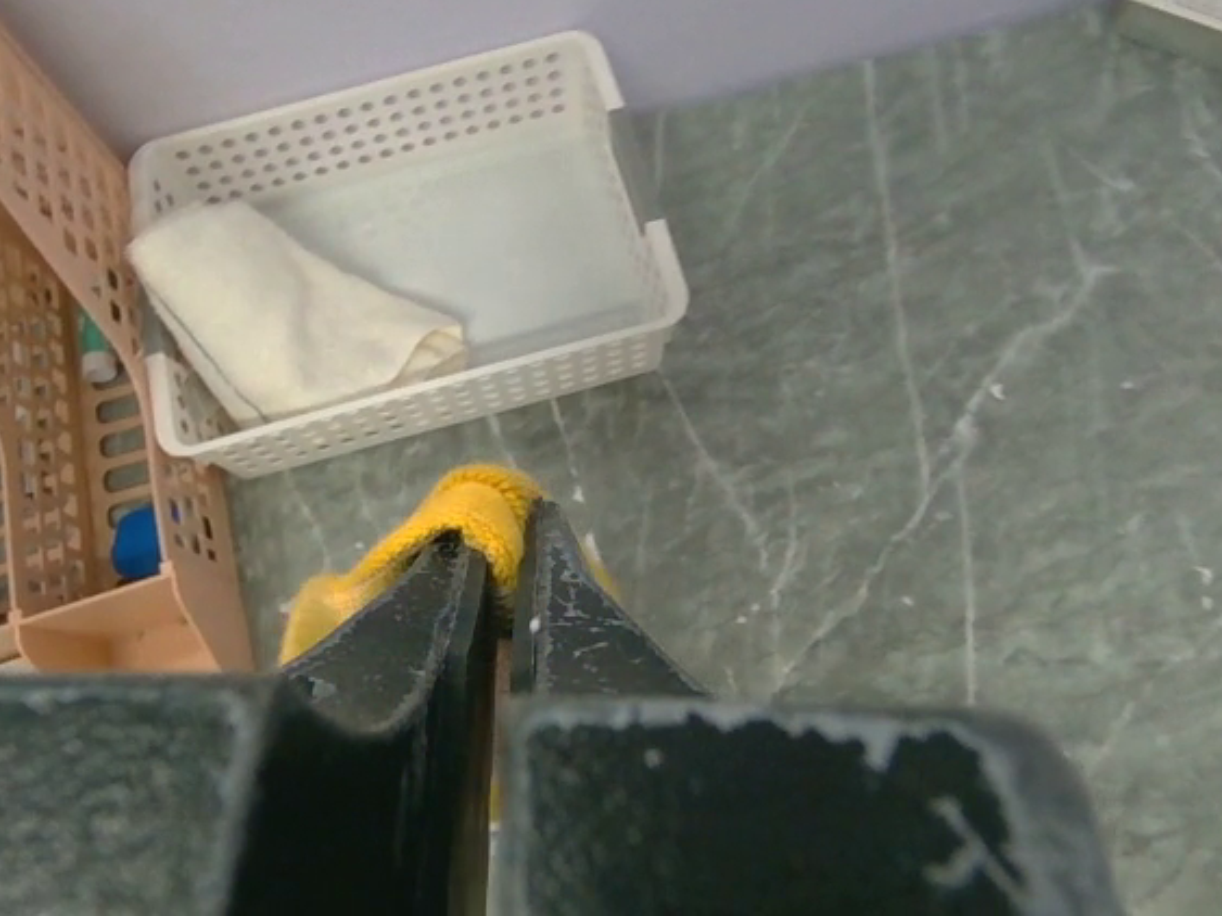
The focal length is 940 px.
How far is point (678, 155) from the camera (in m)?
0.635
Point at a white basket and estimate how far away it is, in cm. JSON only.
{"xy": [441, 176], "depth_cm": 63.8}
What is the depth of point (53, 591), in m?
0.508
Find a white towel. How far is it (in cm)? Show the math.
Position in the image: (300, 339)
Edges: (128, 249), (380, 390)
Size in pixels = √((380 − 128)² + (390 − 249)²) = 289 px
True size ≈ 15.3 cm
Distance from the camera = focal length × true size ÷ size in pixels = 940 × 15.3 ÷ 289 = 49.8 cm
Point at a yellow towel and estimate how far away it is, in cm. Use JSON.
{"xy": [480, 502], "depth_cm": 13.1}
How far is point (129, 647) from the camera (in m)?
0.541
